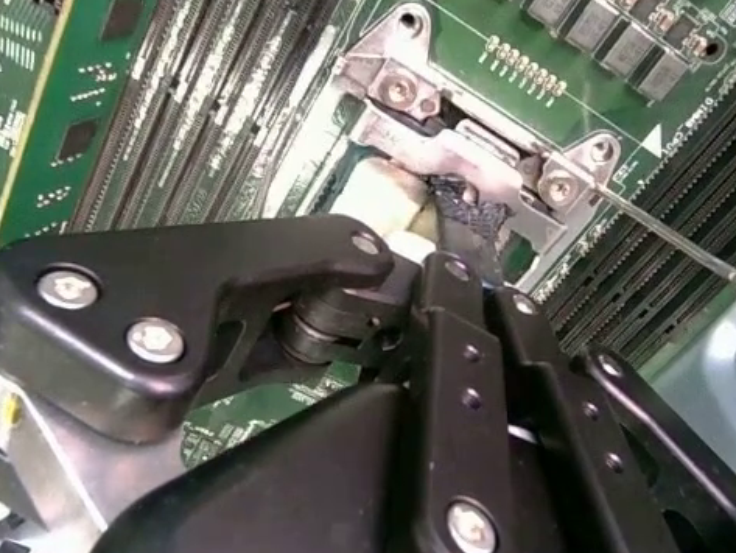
Point [164, 407]: more than 0.03 meters from the lens or not? (yes/no)
Answer:
yes
How far is point [640, 549] from where the picture was taken?
Answer:
around 0.069 meters
Point [640, 549] is how far from point [514, 153]?
Answer:
around 0.098 meters
What depth would a depth sensor at the camera report for point [349, 150]?
Answer:
around 0.150 meters
